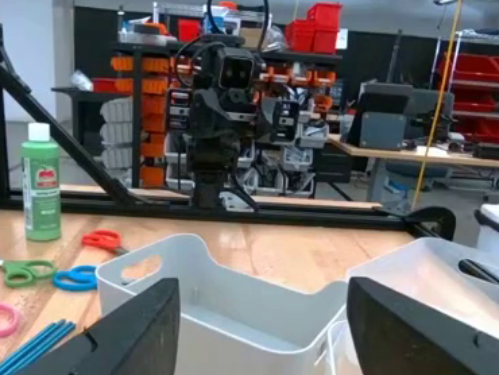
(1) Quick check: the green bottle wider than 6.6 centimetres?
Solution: nope
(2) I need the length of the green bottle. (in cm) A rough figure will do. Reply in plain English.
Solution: I'd say 16 centimetres.
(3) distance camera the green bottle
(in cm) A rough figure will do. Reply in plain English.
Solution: Its depth is about 59 centimetres.
